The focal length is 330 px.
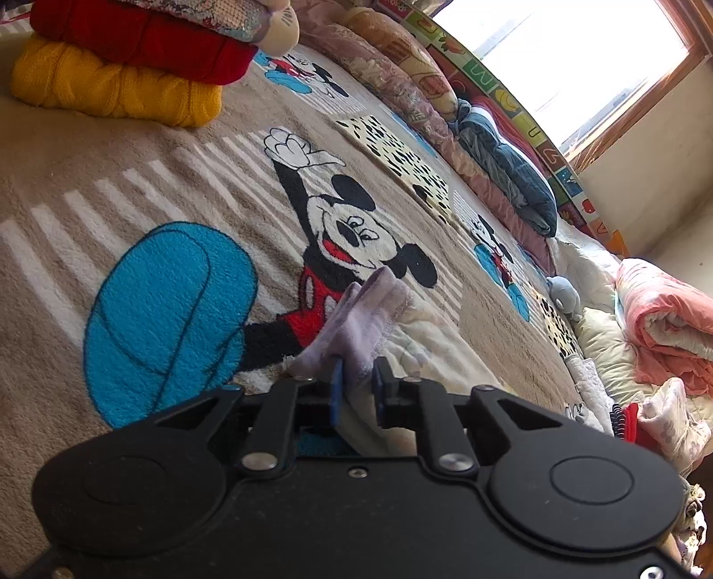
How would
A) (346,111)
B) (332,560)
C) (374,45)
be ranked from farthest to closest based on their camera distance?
(374,45), (346,111), (332,560)

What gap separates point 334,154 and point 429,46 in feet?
4.223

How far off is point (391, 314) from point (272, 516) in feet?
0.493

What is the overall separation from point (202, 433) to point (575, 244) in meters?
1.449

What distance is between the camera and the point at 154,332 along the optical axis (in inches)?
5.13

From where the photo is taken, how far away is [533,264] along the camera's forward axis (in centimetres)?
107.3

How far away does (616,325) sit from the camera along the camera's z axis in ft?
2.898

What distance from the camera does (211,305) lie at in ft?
0.526

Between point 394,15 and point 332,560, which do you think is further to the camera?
point 394,15

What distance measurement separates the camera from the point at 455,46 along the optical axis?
118.7cm

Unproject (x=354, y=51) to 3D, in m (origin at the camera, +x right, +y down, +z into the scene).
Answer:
(-0.014, -0.811, 0.935)

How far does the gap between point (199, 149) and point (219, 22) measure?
0.106 metres

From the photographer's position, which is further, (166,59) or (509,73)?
(509,73)

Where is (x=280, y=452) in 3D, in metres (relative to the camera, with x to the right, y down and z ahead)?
(-0.016, 0.035, 0.063)

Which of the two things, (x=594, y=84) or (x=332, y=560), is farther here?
(x=594, y=84)

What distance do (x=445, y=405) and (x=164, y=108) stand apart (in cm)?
27.2

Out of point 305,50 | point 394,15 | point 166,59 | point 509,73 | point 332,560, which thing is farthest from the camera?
point 509,73

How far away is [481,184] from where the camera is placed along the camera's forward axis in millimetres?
1063

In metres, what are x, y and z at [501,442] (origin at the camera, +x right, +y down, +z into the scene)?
(0.034, 0.037, 0.068)

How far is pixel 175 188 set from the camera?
0.189 metres

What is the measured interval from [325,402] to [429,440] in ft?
0.130

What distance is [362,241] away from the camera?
0.312m

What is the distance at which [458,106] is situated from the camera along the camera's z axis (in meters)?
1.069
